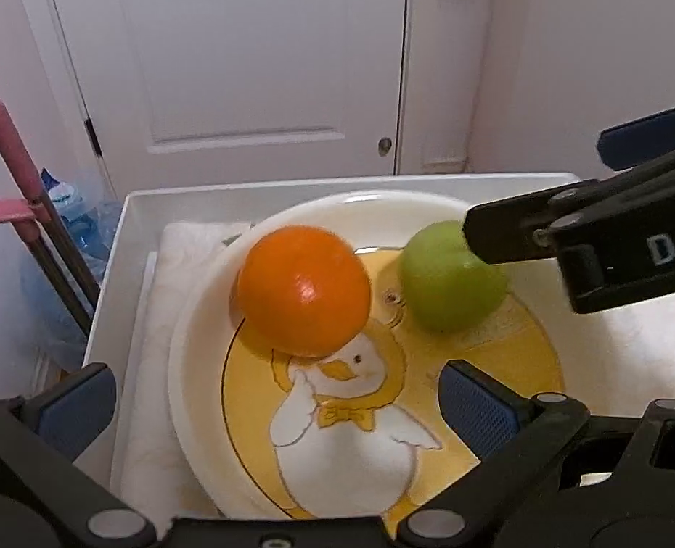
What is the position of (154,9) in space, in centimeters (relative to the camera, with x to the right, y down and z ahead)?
(-37.7, -55.9, 99.7)

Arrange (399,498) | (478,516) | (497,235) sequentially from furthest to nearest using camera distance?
(399,498) > (497,235) > (478,516)

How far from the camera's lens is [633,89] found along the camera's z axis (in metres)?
0.628

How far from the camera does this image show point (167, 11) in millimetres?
1008

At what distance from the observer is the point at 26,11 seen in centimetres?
92.4

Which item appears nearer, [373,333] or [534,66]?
[373,333]

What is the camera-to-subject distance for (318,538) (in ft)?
0.200

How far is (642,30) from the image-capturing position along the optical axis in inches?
22.64

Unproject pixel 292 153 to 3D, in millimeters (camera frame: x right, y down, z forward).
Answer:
(-110, -304, 1343)

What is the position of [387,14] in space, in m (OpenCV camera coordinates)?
(0.118, -0.557, 1.073)

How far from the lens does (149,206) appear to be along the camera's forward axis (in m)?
0.287

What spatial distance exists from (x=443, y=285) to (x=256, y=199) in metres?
0.115

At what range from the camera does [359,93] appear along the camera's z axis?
122.5 centimetres

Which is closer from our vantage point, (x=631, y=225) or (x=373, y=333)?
(x=631, y=225)

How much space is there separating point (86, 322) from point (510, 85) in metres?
0.933

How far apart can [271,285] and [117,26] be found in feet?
3.443

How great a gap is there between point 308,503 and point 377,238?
147 millimetres

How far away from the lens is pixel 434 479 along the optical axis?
219 mm

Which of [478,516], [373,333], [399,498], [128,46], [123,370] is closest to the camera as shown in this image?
[478,516]

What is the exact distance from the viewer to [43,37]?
98.6 centimetres

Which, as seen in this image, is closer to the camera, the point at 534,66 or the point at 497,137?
the point at 534,66

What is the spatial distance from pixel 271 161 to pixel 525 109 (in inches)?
25.73

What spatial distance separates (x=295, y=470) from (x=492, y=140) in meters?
1.130
